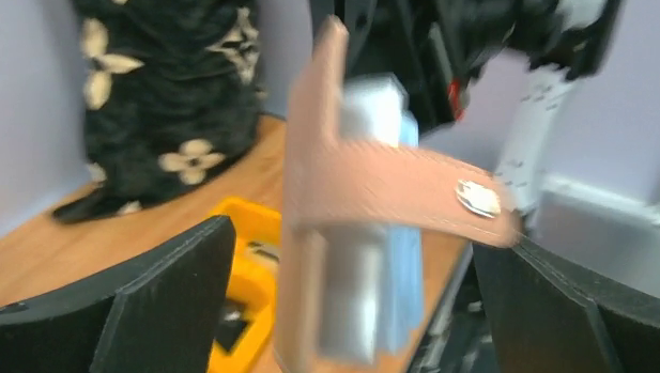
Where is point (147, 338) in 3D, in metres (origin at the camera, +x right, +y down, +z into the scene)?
(-0.036, 0.030, 0.094)

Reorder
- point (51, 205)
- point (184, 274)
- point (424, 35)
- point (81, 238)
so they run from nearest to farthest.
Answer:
point (184, 274)
point (424, 35)
point (81, 238)
point (51, 205)

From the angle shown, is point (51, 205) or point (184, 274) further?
point (51, 205)

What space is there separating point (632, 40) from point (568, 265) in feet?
2.600

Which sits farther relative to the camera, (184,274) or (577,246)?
(577,246)

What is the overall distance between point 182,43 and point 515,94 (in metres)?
0.613

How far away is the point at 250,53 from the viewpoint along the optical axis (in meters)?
0.881

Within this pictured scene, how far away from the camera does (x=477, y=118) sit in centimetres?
93.6

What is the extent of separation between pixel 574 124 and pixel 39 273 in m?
0.956

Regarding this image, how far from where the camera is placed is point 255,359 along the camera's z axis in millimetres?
616

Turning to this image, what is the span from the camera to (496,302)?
0.122 m

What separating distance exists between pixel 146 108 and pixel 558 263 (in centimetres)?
79.3

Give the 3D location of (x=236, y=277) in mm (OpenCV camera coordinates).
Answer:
(-129, 126, 656)

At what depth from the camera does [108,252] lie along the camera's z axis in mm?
785

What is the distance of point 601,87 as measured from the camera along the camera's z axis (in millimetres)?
775

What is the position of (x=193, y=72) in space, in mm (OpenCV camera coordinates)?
(-230, -194, 781)

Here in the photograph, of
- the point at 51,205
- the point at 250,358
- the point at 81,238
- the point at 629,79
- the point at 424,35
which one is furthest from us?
the point at 51,205

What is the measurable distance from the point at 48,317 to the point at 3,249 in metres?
0.892

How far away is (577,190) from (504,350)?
87.7 centimetres

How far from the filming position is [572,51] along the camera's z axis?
518 millimetres

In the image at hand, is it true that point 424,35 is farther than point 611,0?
No

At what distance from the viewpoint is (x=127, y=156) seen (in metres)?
0.817

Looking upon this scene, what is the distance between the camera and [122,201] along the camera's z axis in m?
0.849
